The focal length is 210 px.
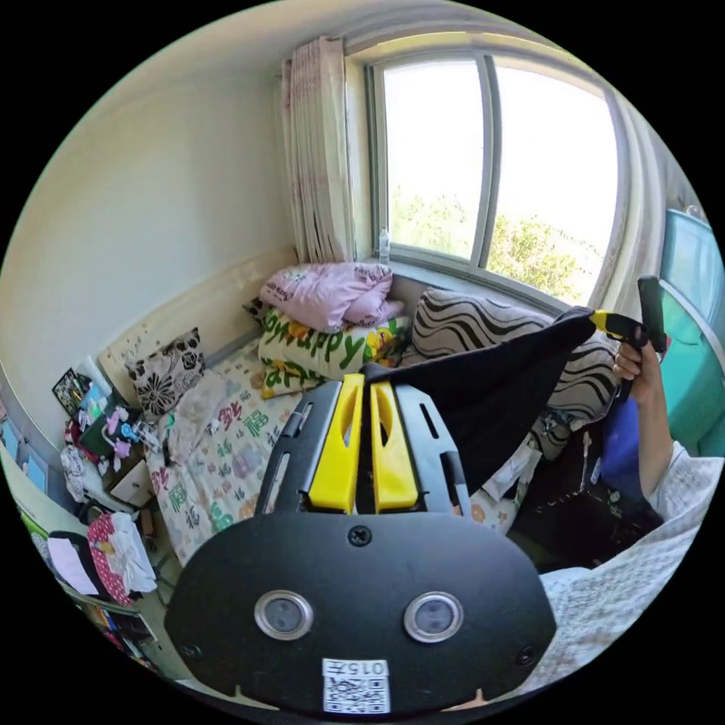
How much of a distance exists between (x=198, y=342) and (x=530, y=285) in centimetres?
184.1

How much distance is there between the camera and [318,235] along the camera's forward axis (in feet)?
3.633

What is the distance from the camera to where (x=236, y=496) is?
0.678m

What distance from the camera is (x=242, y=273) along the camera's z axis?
1.218 metres

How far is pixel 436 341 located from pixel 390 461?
2.841 ft

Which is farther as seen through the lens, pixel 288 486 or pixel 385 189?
pixel 385 189

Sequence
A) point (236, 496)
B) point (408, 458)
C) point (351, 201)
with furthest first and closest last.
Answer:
point (351, 201), point (236, 496), point (408, 458)

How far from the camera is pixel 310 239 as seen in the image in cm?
115.5

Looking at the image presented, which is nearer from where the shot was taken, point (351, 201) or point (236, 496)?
point (236, 496)

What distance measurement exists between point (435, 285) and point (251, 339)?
1.257m

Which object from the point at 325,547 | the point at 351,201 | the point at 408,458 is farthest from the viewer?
the point at 351,201

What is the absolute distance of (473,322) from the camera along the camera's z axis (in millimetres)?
735

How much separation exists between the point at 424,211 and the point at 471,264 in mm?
382

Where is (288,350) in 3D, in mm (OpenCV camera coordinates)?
(-376, -93, 1006)

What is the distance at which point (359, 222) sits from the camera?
1009 millimetres

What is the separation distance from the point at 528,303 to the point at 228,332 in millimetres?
1781

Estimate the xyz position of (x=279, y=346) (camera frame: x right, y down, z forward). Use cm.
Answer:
(-43.4, -11.9, 102.8)

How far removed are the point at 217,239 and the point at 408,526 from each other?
5.194 ft

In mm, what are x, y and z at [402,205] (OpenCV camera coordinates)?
(214, -907, 951)

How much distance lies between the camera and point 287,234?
4.473ft

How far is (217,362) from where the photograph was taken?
124.2 centimetres

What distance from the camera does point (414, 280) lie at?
95.5 cm

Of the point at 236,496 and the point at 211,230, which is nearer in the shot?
the point at 236,496
